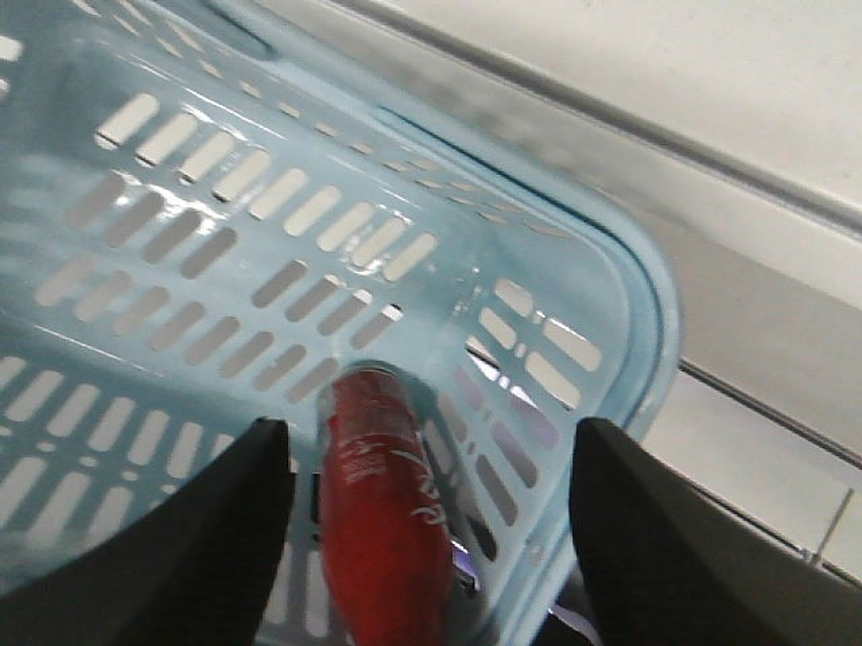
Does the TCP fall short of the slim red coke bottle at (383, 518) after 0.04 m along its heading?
Yes

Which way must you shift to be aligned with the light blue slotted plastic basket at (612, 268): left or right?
Right

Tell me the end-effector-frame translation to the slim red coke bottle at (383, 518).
Left by 0.017 m, then down by 0.100 m, then forward by 0.109 m

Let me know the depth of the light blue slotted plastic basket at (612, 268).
About 0.203 m

